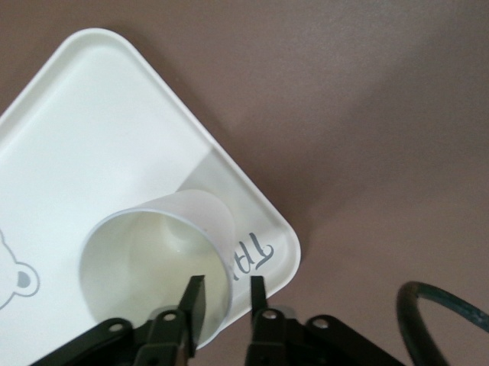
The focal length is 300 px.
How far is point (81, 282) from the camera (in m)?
0.142
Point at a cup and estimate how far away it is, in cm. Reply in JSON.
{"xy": [143, 253], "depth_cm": 19.2}
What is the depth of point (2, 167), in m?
0.222
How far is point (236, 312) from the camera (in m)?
0.229
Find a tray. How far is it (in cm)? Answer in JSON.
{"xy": [99, 140], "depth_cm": 21.1}
